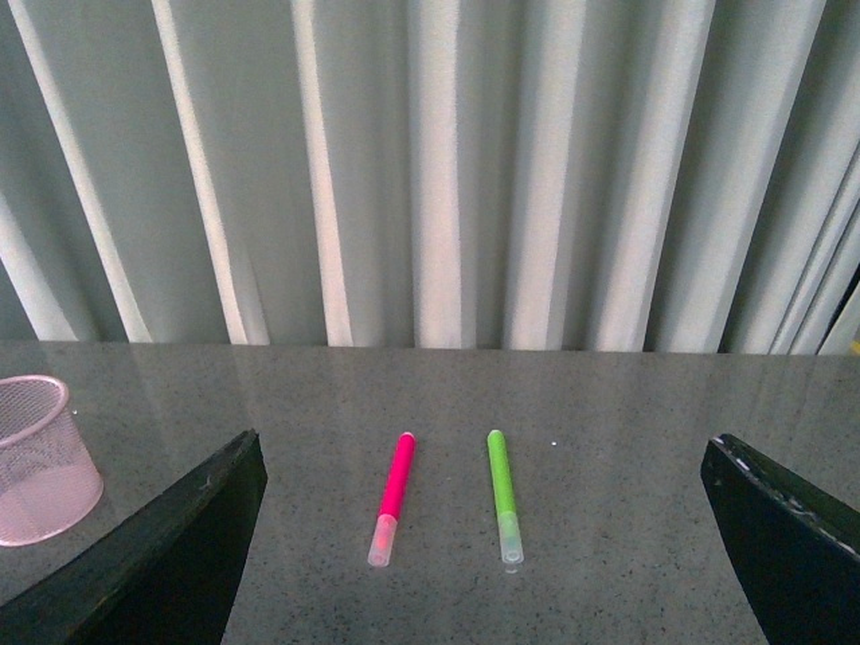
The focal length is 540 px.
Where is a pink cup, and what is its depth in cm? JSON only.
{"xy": [38, 458], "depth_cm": 37.8}
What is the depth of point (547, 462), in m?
0.481
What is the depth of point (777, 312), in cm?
61.5
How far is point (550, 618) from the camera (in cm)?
35.2
